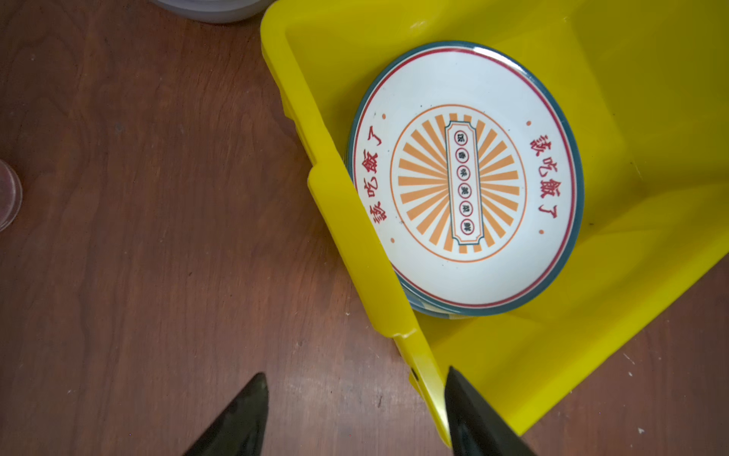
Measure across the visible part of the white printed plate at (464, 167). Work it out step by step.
True size: about 20.2 cm
Opposite edges: (412, 50), (529, 299)
Size in pixels = sqrt((529 - 412)^2 + (299 - 50)^2) = 275 px
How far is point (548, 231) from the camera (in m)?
0.215
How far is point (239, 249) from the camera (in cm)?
20.6
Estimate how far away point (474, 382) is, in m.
0.168
